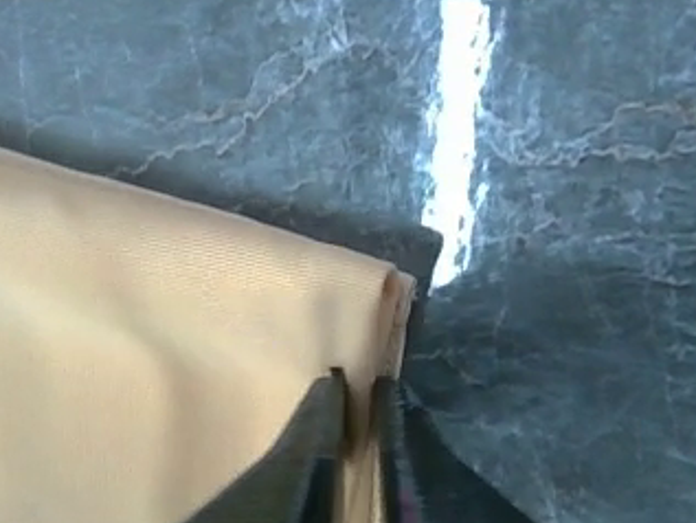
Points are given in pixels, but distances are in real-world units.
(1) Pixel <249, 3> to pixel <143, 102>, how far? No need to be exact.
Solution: 30 mm
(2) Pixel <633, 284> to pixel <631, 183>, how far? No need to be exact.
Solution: 15 mm
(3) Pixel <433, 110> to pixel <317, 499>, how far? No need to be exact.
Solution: 63 mm
